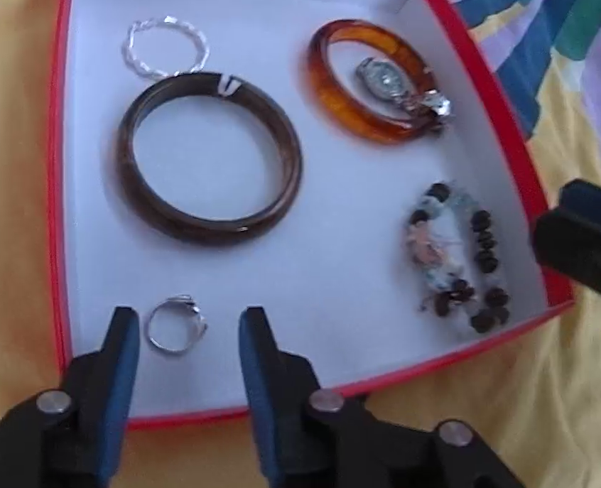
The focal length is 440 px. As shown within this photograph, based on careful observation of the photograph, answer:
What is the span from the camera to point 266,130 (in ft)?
0.59

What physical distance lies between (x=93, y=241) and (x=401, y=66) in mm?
185

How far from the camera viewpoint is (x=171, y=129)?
0.17 meters

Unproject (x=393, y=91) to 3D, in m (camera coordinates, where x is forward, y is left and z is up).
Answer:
(0.214, -0.051, 0.077)

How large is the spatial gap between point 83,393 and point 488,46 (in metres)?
0.30

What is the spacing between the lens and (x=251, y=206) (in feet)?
0.55

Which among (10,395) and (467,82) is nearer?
(10,395)

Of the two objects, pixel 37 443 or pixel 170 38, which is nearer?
pixel 37 443

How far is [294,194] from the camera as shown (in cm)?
17.0

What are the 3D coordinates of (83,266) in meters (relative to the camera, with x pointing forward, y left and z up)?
(0.136, 0.073, -0.009)

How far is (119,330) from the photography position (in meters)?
0.10

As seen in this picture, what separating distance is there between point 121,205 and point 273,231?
58 mm

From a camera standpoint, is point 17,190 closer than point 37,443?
No

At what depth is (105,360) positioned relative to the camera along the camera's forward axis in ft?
0.29

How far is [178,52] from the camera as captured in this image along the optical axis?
181 millimetres

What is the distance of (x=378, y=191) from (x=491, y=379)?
10.1 centimetres

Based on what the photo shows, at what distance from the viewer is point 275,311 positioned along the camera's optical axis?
0.518 ft

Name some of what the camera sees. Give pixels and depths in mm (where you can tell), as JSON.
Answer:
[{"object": "red-rimmed white box", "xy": [62, 153]}, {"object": "beaded bracelet", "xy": [458, 253]}, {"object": "silver watch", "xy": [397, 84], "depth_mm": 217}, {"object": "dark brown bangle", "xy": [208, 159]}, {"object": "small silver ring", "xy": [174, 332]}, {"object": "thin silver hoop", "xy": [166, 47]}]
